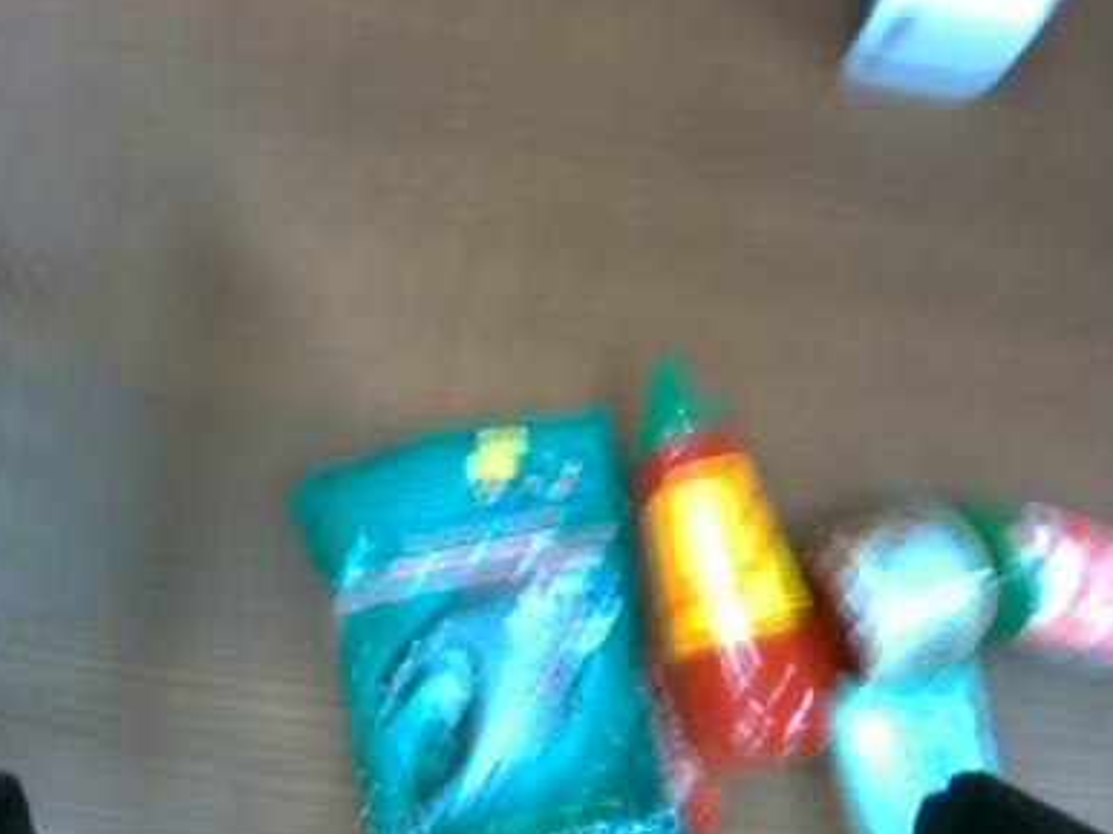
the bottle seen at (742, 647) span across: 0.059 m
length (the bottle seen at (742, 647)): 0.161 m
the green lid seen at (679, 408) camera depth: 0.422 m
